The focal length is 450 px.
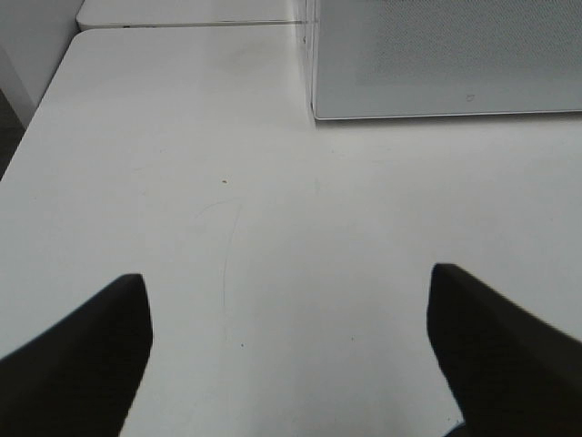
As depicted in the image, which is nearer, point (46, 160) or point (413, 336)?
point (413, 336)

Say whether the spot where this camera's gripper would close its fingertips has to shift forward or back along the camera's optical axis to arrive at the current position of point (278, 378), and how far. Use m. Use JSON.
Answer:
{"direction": "forward", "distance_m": 0.231}

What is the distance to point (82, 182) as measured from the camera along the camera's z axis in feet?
1.614

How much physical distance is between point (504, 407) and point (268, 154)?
1.457ft

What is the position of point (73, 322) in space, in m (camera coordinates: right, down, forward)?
(-0.044, 0.025, 0.092)

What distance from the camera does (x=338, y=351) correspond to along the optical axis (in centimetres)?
36.4

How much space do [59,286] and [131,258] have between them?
0.065 m

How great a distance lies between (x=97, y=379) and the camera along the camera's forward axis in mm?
92

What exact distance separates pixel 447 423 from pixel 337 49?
1.135ft

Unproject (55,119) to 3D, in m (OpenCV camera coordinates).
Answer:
(-0.290, -0.098, 0.562)

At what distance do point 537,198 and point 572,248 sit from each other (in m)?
0.063

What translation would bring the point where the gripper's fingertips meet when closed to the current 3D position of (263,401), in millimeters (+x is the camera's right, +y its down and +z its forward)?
(-20, 121, 220)

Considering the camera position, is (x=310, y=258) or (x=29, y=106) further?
(x=29, y=106)

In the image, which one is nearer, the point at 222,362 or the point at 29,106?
the point at 222,362

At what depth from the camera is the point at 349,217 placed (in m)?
0.454

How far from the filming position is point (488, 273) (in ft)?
1.339

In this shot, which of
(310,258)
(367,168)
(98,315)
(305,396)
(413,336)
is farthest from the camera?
(367,168)

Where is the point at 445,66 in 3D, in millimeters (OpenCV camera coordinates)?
(164, -140, 477)

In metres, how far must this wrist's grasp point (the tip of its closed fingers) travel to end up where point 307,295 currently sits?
0.283

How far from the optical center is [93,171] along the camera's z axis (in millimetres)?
502

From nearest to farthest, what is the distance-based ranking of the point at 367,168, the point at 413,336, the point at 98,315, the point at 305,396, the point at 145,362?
1. the point at 98,315
2. the point at 145,362
3. the point at 305,396
4. the point at 413,336
5. the point at 367,168

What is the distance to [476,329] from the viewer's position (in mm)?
95

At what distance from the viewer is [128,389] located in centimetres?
10.7

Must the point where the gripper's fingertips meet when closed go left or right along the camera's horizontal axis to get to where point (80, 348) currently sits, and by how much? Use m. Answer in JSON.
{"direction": "left", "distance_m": 0.039}

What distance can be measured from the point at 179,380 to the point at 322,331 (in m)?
0.119

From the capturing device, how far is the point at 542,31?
0.449 metres

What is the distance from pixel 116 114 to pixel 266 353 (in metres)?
0.366
